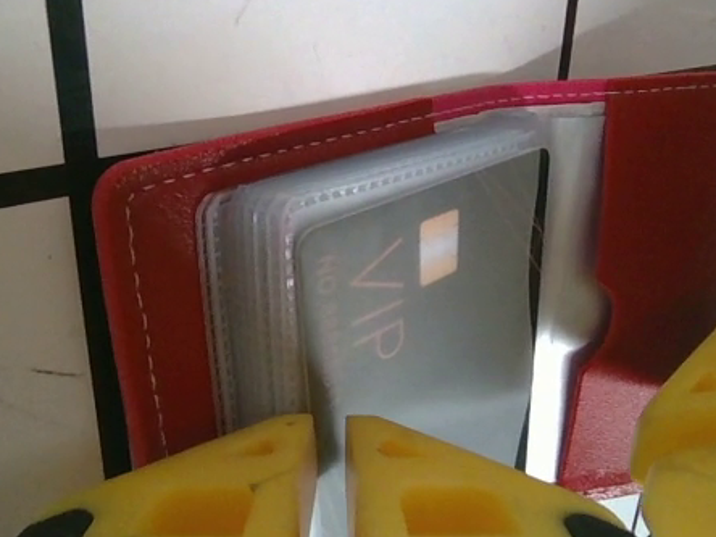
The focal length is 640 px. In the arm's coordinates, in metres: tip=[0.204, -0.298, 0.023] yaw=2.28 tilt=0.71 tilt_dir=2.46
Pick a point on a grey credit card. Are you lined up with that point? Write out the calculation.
Grey credit card: pixel (434, 305)
Where the gripper would land if lowered vertically: (325, 442)
Error right in the image ≈ 0.022 m
Error up in the image ≈ 0.015 m
Image right, in the arm's axes = (cos(yaw), sin(yaw)) = (cos(2.28), sin(2.28)) = (-0.651, 0.759)
Image up, in the arm's axes = (-sin(yaw), cos(yaw)) = (-0.759, -0.651)
Move = error right · image right + error up · image up = 0.022 · (-0.651, 0.759) + 0.015 · (-0.759, -0.651) = (-0.026, 0.007) m
Target = tip + move = (0.204, -0.298) + (-0.026, 0.007) = (0.178, -0.291) m
Distance to move = √((-0.026)² + 0.007²) = 0.027 m
Lined up (within 0.02 m)? 0.027 ≥ 0.02, so no
